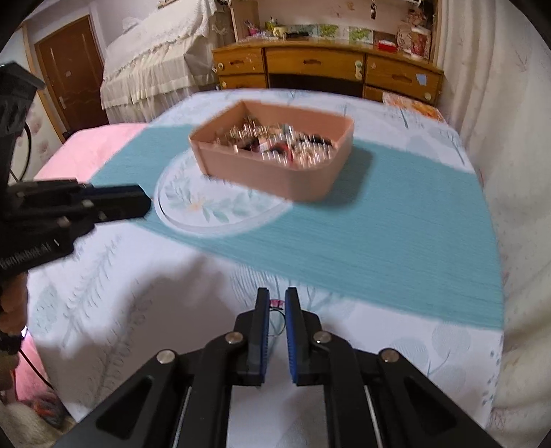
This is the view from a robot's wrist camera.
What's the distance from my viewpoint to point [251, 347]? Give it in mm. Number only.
70
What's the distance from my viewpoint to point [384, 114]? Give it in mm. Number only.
344
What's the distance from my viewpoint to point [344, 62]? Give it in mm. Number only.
765
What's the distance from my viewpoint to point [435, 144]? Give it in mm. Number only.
278
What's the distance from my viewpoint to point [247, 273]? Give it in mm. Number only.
177
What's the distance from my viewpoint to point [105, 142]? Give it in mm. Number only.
775
